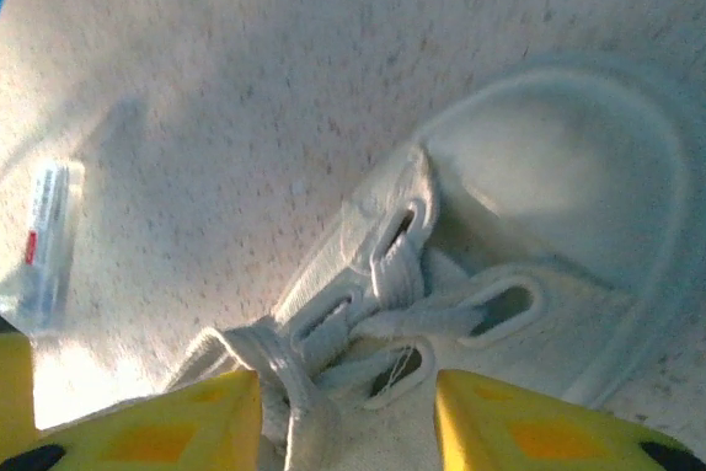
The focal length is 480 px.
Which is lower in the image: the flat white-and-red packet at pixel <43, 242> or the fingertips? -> The fingertips.
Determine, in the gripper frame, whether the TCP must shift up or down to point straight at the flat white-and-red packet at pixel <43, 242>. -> Down.
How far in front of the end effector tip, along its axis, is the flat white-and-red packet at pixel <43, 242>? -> 223 mm.
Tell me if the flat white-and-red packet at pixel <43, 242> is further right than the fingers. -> No.
